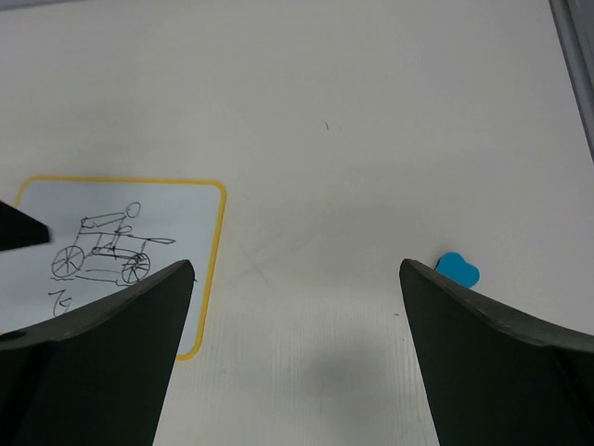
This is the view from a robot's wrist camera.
Point (109,134) is at a depth of 51.1 cm.
Point (541,335) is at a depth of 7.4 cm.
Point (148,26) is at a depth of 57.8 cm.
Point (225,47) is at a depth of 53.6 cm.
